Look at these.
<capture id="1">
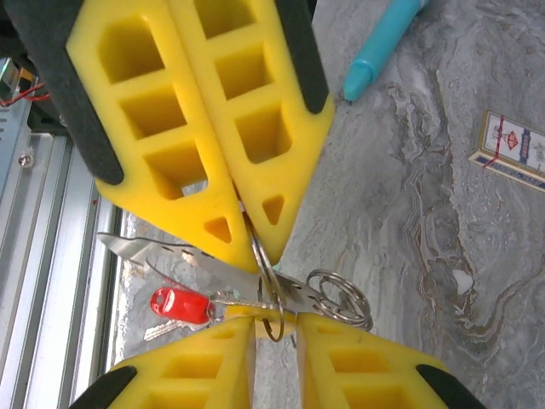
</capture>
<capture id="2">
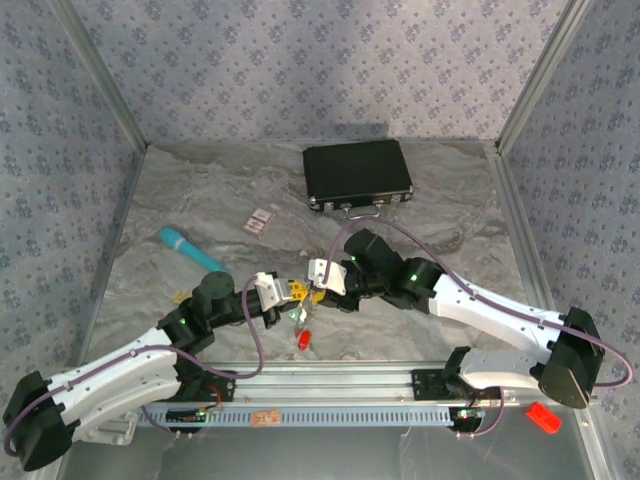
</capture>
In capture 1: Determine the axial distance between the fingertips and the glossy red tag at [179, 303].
approximately 124mm

